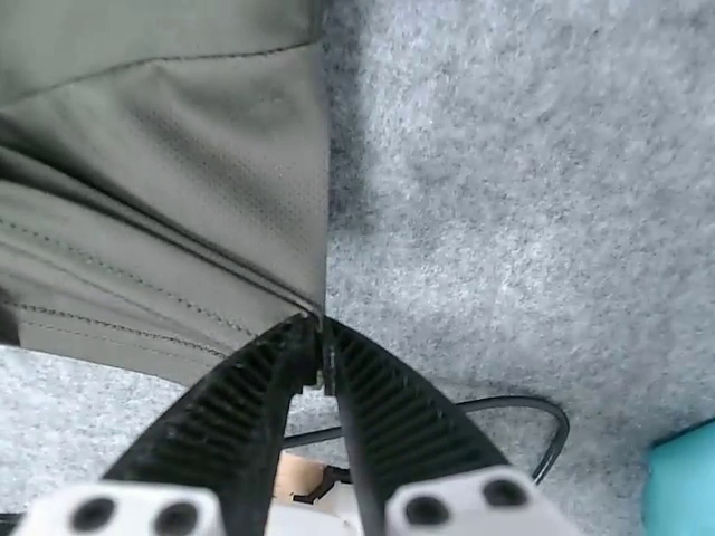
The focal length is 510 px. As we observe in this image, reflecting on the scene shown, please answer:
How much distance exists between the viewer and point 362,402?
0.102m

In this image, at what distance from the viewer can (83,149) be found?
0.142 m

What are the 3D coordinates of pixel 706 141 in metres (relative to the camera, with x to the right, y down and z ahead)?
(0.095, -0.032, 0.136)

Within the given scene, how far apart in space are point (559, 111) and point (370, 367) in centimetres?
8.4

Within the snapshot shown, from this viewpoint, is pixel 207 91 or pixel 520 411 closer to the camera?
pixel 207 91

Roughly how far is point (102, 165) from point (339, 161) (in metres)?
0.067

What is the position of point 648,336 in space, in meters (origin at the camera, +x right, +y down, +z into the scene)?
(0.097, 0.025, 0.167)

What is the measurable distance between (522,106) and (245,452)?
0.354ft

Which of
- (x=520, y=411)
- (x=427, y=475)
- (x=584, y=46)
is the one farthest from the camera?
(x=520, y=411)

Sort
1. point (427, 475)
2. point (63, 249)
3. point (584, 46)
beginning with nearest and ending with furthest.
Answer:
point (427, 475), point (584, 46), point (63, 249)

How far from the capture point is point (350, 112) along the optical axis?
137mm

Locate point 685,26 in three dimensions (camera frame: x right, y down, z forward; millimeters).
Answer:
(81, -57, 123)

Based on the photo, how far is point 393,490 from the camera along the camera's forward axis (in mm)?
82

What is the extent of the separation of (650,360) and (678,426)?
35mm

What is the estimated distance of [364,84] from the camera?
0.134 meters

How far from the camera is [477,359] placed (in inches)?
6.90

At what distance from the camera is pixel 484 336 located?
6.71 inches

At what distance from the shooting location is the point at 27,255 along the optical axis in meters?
0.157

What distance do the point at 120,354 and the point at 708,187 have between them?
7.47 inches

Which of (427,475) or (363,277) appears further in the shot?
(363,277)

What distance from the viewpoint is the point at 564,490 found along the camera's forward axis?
20.5 cm

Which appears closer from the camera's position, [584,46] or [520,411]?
[584,46]

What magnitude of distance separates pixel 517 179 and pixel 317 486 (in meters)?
0.144
